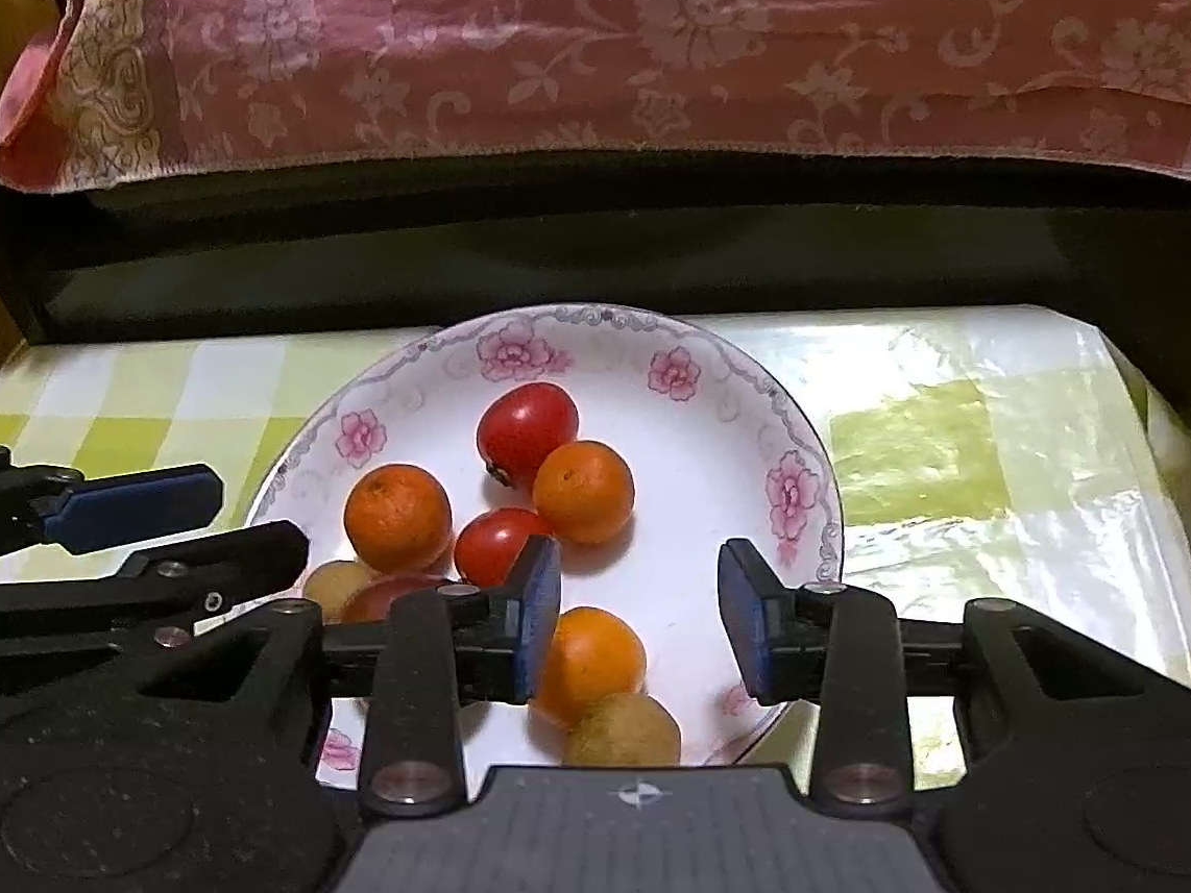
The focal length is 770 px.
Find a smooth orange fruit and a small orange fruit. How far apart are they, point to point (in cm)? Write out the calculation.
Smooth orange fruit: at (584, 482), depth: about 22.1 cm
Small orange fruit: at (398, 516), depth: about 21.9 cm
Gap across the image: about 5.7 cm
Depth gap = 22.1 - 21.9 = 0.2 cm
Distance = sqrt(gap across the image^2 + depth gap^2) = sqrt(5.7^2 + 0.2^2) = 5.7 cm
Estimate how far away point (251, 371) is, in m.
0.313
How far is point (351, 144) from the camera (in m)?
0.279
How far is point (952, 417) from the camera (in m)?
0.248
